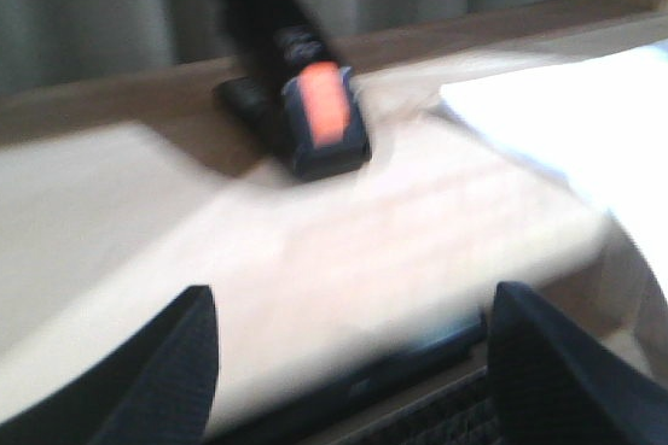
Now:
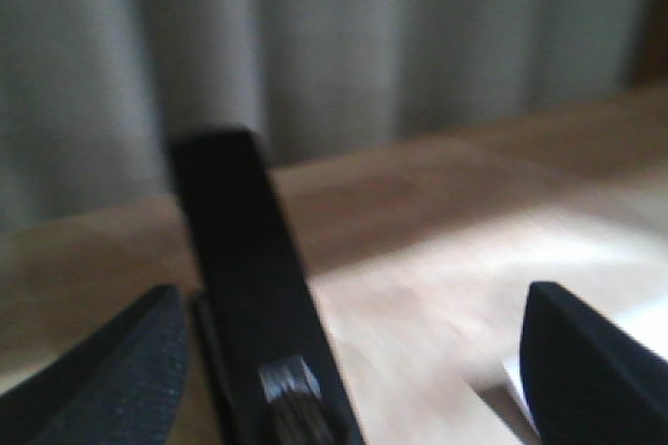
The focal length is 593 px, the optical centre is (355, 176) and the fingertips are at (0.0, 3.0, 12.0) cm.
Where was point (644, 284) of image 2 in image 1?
[541, 71]
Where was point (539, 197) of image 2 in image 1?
[469, 46]
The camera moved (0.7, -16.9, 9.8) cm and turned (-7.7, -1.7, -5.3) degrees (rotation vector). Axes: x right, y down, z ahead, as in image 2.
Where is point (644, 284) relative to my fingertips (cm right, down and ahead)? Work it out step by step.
Same point in image 1: (541, 71)
Lens distortion: small
Corrected for the turn = (541, 71) rotated by (7.7, 1.7, 5.3) degrees = (580, 4)
Parallax in y = 4 - 284 = -280 px
Pixels from centre = 4 - 176 = -172 px
Depth = (focal length * move down - pixels from centre * move ahead) / parallax = (593 * (-16.9) - (-172) * 9.8) / (-280) = (-10021.7 - (-1685.6)) / (-280) = -8336.1 / (-280) = 29.8 cm
Right of the camera ≈ 14.3 cm
Down from the camera ≈ 5.3 cm
Offset = (right, down, depth) - fingertips = (14.3, 5.3, 29.8) - (0.0, 3.0, 12.0) = (14.3, 2.3, 17.8) cm
If I closed now, would that point be between the fingertips? no
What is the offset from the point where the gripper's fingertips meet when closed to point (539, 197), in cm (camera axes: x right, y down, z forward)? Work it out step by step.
Same point in image 1: (469, 46)
Lens distortion: small
Corrected for the turn = (469, 46) rotated by (7.7, 1.7, 5.3) degrees = (508, -29)
Parallax in y = -29 - 197 = -226 px
Pixels from centre = -29 - 176 = -205 px
Depth = (focal length * move down - pixels from centre * move ahead) / parallax = (593 * (-16.9) - (-205) * 9.8) / (-226) = (-10021.7 - (-2009)) / (-226) = -8012.7 / (-226) = 35.5 cm
Right of the camera = (x - centre x) * depth / focal length = (539 - 355) * 35.5 / 593 = 11.0 cm
Down from the camera = (y - centre y) * depth / focal length = (197 - 176) * 35.5 / 593 = 1.3 cm
Offset = (right, down, depth) - fingertips = (11.0, 1.3, 35.5) - (0.0, 3.0, 12.0) = (11.0, -1.7, 23.5) cm
If I closed now, would that point be between the fingertips? no
